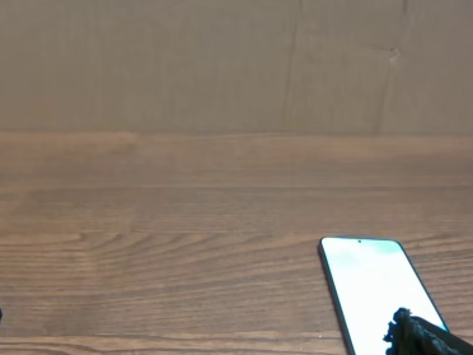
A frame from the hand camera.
How far should I advance the hand so its fingertips are level with the phone? Answer: 0.194 m.
right shift needed to reach the phone? Answer yes or no. Answer: Yes.
